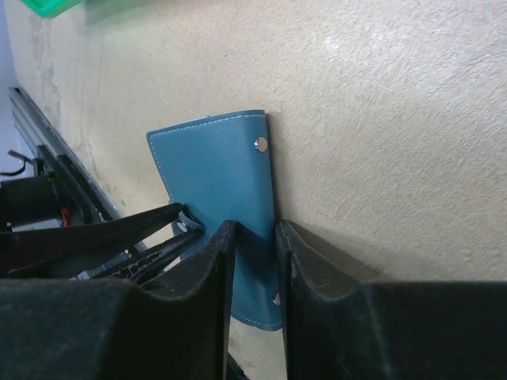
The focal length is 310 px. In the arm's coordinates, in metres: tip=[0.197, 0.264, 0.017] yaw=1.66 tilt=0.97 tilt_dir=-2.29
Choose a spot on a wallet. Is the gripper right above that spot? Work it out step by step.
Wallet: at (211, 160)
Where the gripper would land: (256, 227)
Gap right in the image ≈ -0.021 m
Gap up in the image ≈ 0.032 m
Image right, in the arm's axes = (cos(yaw), sin(yaw)) = (cos(1.66), sin(1.66)) = (-0.089, 0.996)
Image up, in the arm's axes = (-sin(yaw), cos(yaw)) = (-0.996, -0.089)
Move = gap right × image right + gap up × image up = -0.021 × (-0.089, 0.996) + 0.032 × (-0.996, -0.089) = (-0.030, -0.024) m
Target = tip + move = (0.197, 0.264) + (-0.030, -0.024) = (0.167, 0.240) m
Distance to move = √((-0.030)² + (-0.024)²) = 0.038 m
Lined up (within 0.02 m)? 0.038 ≥ 0.02, so no
